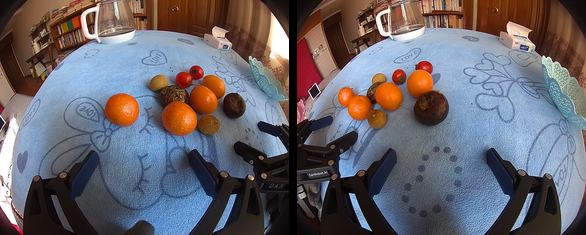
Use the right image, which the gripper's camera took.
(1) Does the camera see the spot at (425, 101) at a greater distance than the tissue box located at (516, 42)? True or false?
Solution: False
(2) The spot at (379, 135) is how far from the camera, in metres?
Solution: 0.125
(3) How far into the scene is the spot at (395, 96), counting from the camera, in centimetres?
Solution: 13.3
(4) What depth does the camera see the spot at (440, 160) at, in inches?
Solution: 4.2
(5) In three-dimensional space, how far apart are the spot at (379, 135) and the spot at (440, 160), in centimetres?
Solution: 8.3
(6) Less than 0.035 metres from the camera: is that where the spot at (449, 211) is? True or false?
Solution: False
